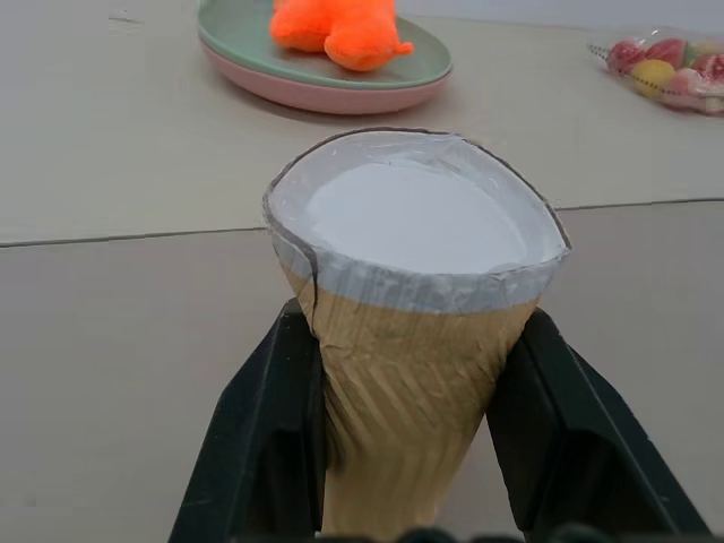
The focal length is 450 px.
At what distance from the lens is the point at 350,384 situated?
0.227 feet

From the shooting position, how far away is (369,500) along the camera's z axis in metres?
0.08

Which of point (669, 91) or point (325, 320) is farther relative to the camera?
point (669, 91)

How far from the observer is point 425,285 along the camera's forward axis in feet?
0.20

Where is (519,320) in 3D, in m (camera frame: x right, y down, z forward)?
(0.025, 0.008, 0.071)

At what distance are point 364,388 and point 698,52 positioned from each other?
0.54 metres

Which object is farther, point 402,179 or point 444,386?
point 402,179

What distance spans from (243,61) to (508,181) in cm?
24.4

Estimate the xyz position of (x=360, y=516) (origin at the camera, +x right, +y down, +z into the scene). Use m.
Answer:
(0.000, 0.045, 0.082)

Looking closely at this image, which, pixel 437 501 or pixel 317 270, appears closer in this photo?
pixel 317 270

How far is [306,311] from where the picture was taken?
7.0 centimetres

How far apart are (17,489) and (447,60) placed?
1.163 ft

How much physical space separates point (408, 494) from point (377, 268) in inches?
1.78

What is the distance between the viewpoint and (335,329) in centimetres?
6.7

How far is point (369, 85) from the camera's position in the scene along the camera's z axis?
280 millimetres

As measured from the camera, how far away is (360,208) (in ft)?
0.27

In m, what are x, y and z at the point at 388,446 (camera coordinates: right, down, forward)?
(0.004, 0.029, 0.073)

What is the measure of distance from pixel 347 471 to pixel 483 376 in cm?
2.8

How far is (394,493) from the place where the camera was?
0.08 m

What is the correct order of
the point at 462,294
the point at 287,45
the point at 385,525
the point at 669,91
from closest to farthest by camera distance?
1. the point at 462,294
2. the point at 385,525
3. the point at 287,45
4. the point at 669,91

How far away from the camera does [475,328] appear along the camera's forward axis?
6.6 centimetres

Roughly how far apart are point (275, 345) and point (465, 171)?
5.9 cm

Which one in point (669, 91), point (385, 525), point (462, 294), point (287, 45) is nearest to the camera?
point (462, 294)
